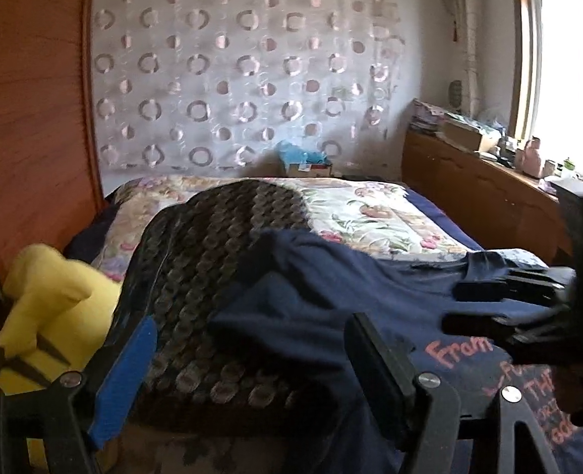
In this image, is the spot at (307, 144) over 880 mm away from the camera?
yes

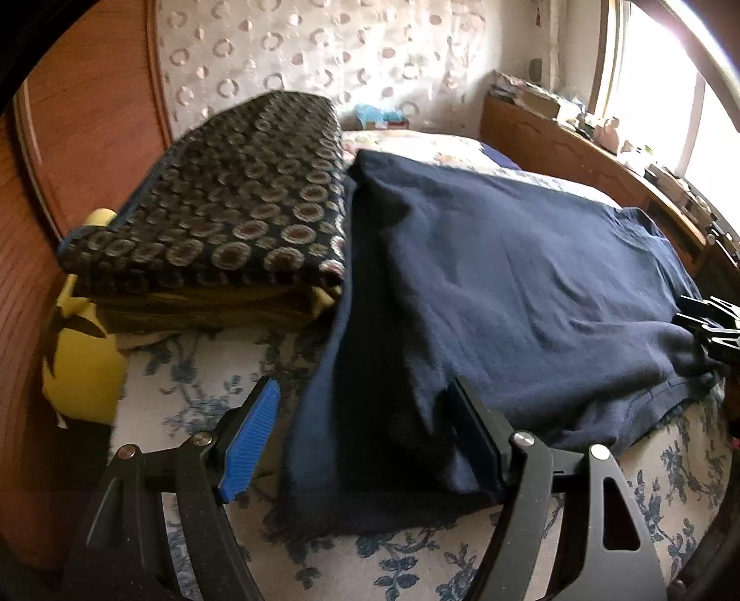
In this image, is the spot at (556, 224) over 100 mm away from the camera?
yes

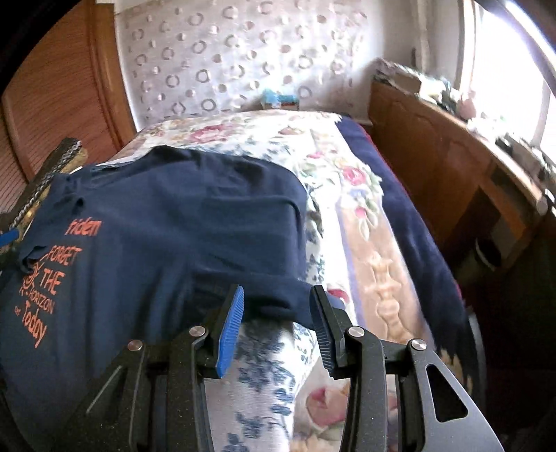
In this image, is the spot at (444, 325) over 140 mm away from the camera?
yes

